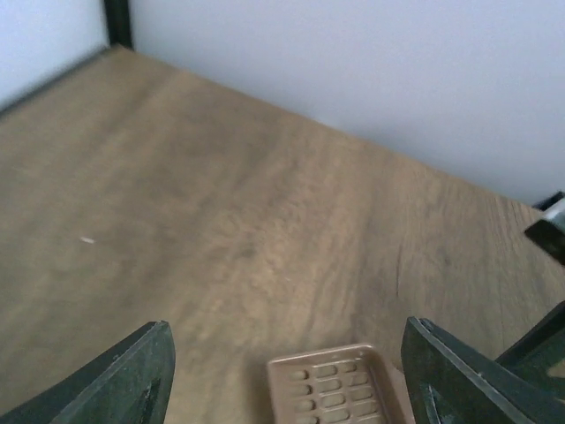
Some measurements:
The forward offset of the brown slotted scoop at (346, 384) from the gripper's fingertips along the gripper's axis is 12.1 centimetres.
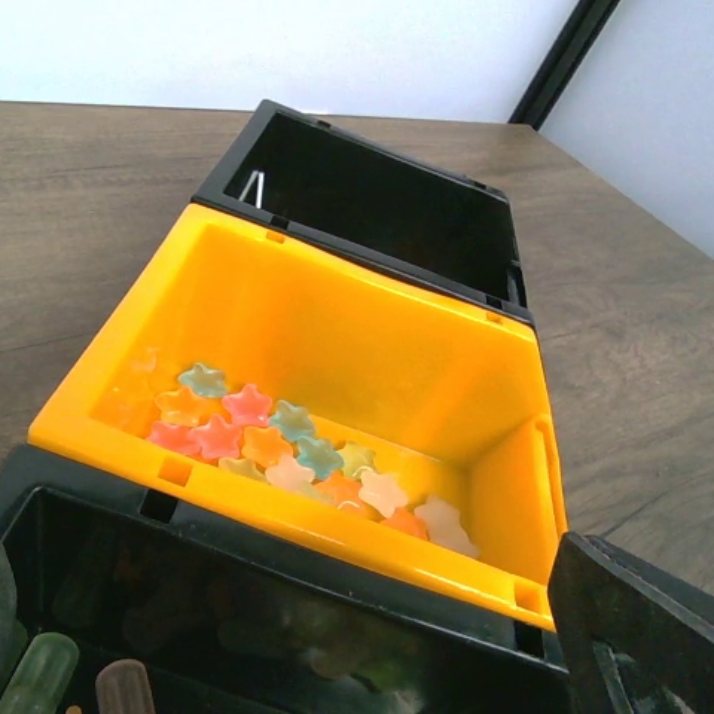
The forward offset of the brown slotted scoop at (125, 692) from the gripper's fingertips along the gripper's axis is 3.6 centimetres.
